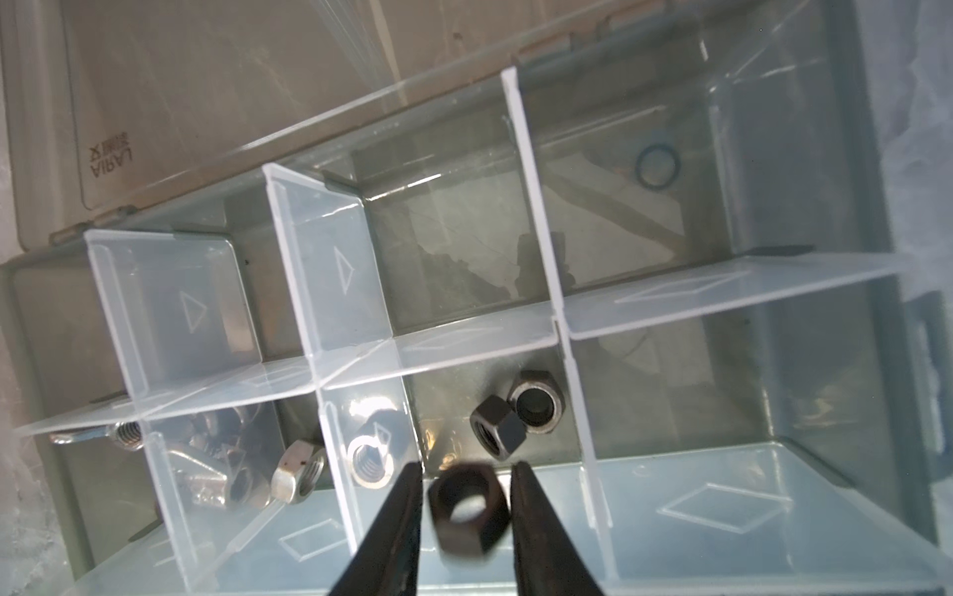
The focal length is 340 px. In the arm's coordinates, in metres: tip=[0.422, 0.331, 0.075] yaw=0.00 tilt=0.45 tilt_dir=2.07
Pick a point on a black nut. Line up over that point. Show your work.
Black nut: at (464, 485)
Going straight down, the gripper lands at: (462, 480)
Gap right in the image ≈ 0.002 m
Gap up in the image ≈ 0.002 m
Image right, in the arm's axes = (cos(yaw), sin(yaw)) = (cos(0.00), sin(0.00)) = (1.000, 0.000)
Image up, in the arm's axes = (-sin(yaw), cos(yaw)) = (0.000, 1.000)
Move = gap right * image right + gap up * image up = 0.002 * (1.000, 0.000) + 0.002 * (0.000, 1.000) = (0.002, 0.002) m
Target = tip + move = (0.422, 0.331) + (0.002, 0.002) = (0.424, 0.333) m
Length of the move = sqrt(0.002^2 + 0.002^2) = 0.003 m
Lined up before moving (within 0.02 m)? 0.003 < 0.02, so yes
